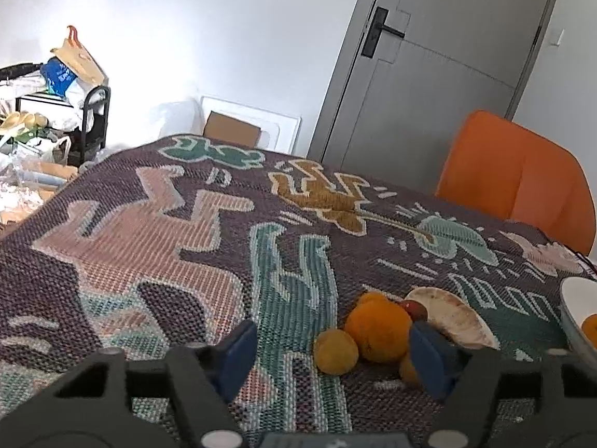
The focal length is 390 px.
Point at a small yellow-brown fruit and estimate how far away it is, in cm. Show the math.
Location: (335, 349)
Endpoints: (335, 328), (335, 375)
Size in the image = 375 − 328 = 47 px
Actual size ≈ 2.8 cm
Depth = focal length × actual size ÷ size in the image = 390 × 2.8 ÷ 47 = 23.2 cm
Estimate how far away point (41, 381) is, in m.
0.141
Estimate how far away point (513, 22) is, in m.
1.484
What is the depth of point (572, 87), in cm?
128.3
